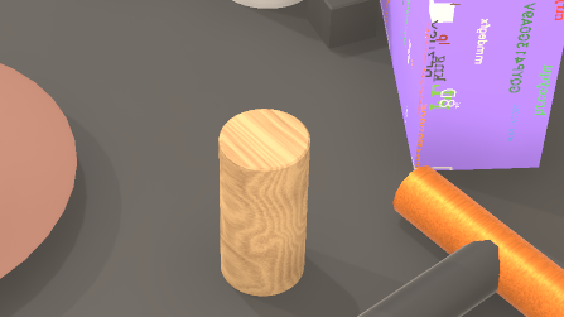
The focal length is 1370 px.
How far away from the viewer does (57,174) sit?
64.7 centimetres

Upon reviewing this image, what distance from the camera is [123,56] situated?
2.417 feet

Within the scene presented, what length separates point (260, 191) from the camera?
570 millimetres

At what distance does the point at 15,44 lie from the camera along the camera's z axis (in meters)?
0.742

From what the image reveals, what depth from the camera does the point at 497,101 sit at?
64.7cm

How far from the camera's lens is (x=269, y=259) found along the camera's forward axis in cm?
59.9

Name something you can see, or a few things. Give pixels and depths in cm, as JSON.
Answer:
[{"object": "hammer", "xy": [413, 316], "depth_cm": 57.9}]
